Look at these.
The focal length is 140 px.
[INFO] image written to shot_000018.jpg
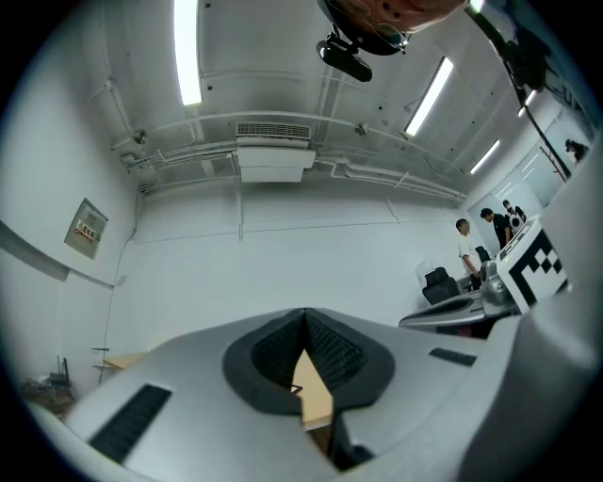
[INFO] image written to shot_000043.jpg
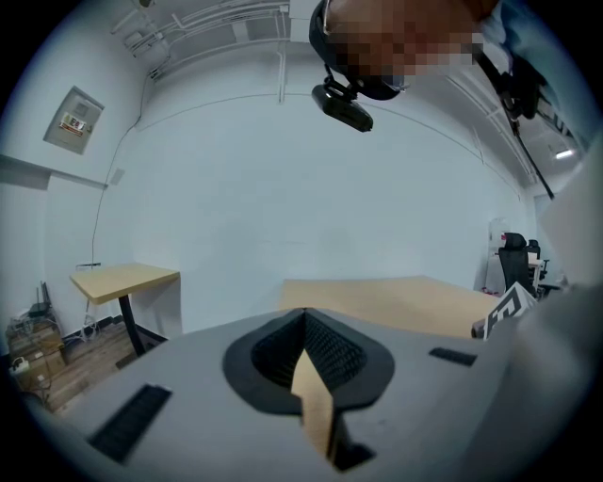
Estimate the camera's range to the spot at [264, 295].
I'd say 0.78 m.

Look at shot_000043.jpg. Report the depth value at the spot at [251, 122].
Estimated at 0.72 m.

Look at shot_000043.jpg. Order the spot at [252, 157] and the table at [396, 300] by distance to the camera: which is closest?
The table at [396, 300] is in front.

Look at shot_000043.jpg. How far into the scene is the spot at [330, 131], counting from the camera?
Somewhere near 0.75 m.

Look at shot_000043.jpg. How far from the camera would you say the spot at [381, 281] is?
0.74 m.

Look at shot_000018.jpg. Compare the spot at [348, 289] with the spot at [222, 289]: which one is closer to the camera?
Pretty sure it's the spot at [222, 289].

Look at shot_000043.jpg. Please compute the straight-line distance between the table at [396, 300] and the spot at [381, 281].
Straight line: 0.25 m.

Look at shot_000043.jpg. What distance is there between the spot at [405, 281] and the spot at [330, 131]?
Roughly 1.03 m in a straight line.

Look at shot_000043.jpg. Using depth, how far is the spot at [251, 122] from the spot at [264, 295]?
About 1.08 m.

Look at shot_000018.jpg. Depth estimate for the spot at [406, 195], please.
About 2.60 m from the camera.

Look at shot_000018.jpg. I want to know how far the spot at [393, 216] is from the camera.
The depth is 2.15 m.

